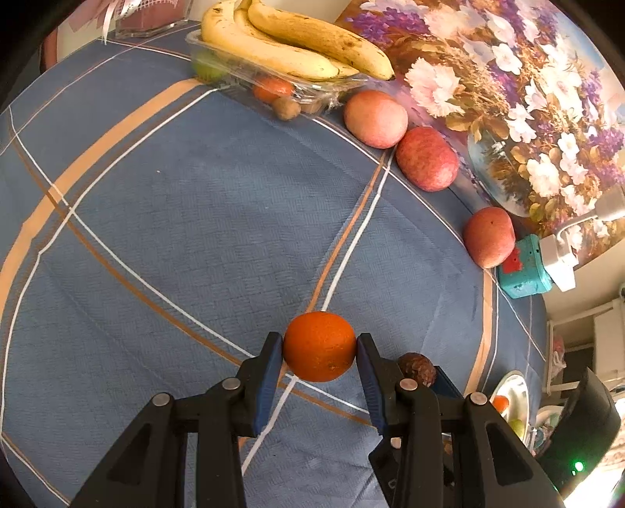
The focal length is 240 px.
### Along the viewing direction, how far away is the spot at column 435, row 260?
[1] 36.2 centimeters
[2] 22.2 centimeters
2

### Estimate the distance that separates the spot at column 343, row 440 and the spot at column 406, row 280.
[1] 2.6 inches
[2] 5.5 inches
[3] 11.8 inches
2

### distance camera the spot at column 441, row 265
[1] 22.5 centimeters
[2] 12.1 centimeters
1

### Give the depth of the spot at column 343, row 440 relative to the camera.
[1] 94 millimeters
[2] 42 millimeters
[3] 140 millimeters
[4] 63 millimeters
3

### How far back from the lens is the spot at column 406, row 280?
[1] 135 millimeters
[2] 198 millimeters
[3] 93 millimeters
2

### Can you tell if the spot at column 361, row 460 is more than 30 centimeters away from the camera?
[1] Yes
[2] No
2

